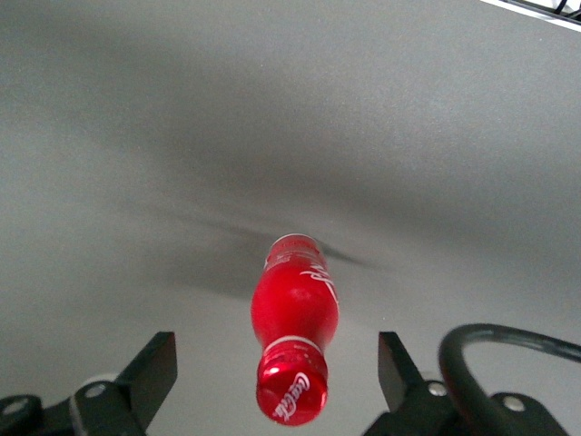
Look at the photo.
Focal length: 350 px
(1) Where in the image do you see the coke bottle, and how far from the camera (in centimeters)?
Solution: <294, 313>, 16 cm
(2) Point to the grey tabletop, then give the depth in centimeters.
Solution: <136, 136>, 29 cm
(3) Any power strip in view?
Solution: No.
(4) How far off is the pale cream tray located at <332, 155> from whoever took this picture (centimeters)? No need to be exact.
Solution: No pale cream tray in this image.
